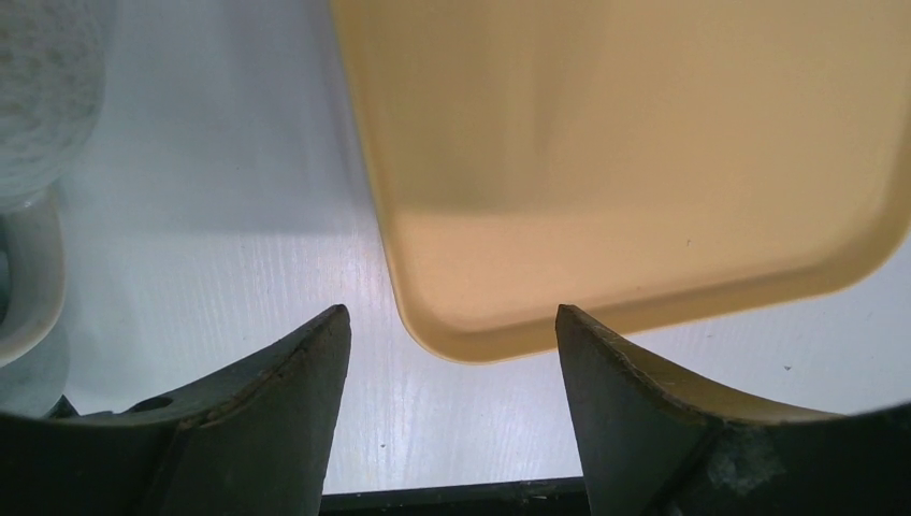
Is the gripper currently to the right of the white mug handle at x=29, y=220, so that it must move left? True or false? true
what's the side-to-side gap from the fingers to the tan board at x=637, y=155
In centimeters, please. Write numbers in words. right seven centimetres
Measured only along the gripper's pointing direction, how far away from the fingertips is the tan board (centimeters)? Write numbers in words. six centimetres
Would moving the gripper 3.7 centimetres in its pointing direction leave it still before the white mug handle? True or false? false
